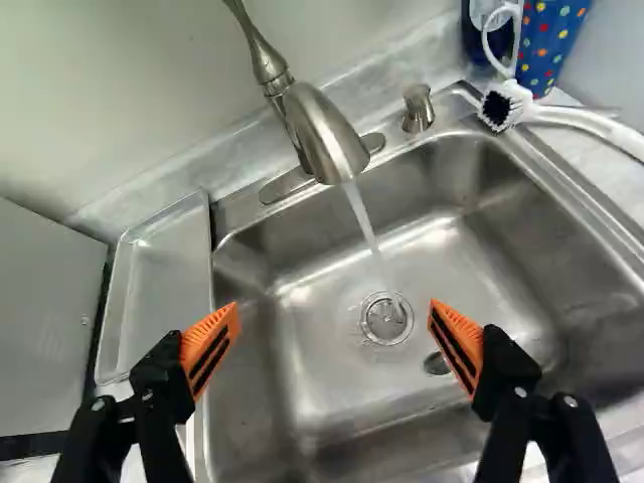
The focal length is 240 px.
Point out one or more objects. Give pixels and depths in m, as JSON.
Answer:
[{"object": "faucet", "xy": [327, 141], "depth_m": 0.195}, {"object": "tray", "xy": [162, 281], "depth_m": 0.452}, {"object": "drain", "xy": [384, 320], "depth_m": 0.513}, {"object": "sink", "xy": [302, 342], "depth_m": 0.537}]

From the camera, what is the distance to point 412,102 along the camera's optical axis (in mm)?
385

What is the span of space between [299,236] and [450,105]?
374mm

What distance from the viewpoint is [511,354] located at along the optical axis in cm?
11.5

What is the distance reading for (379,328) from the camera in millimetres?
510

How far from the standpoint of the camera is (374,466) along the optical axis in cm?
34.8

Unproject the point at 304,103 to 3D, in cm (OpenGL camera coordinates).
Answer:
(-2.3, 12.8, -20.7)

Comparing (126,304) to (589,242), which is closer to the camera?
(589,242)

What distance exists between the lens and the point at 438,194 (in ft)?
1.64

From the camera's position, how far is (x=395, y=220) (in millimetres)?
539

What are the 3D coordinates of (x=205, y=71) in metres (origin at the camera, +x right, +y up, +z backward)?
(-0.197, 0.281, -0.373)

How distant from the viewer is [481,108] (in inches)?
14.67

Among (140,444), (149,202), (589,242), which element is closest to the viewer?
(140,444)

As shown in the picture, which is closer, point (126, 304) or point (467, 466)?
point (467, 466)

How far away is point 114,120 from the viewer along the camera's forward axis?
0.39m

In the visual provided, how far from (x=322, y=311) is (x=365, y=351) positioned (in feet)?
0.42

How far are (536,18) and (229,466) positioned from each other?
682 mm

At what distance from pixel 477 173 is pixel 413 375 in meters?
0.38
